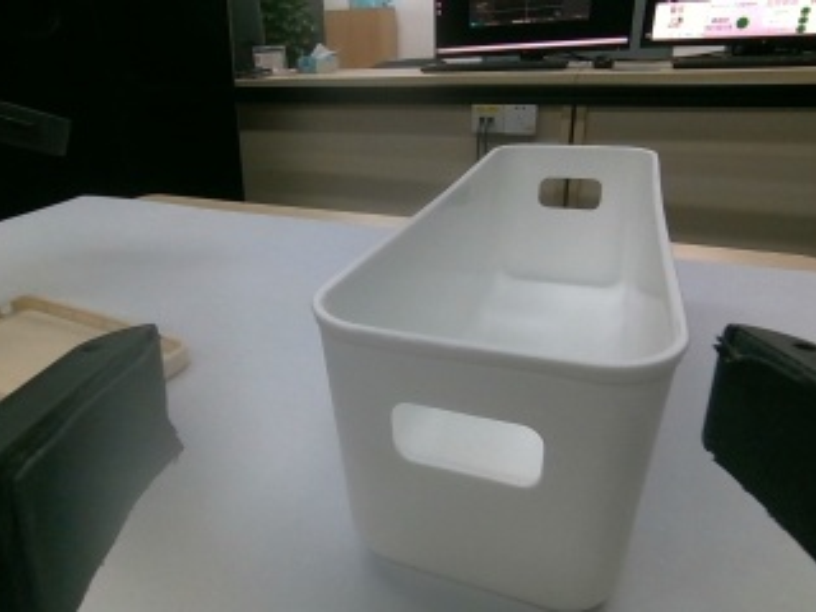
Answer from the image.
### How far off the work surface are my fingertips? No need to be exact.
112 mm

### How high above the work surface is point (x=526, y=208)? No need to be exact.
49 mm

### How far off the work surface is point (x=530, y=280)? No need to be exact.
0 mm

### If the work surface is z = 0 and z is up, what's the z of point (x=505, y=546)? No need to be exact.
31 mm

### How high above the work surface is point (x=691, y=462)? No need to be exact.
0 mm

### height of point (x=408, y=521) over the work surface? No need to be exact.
30 mm

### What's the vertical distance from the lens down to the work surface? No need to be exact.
169 mm

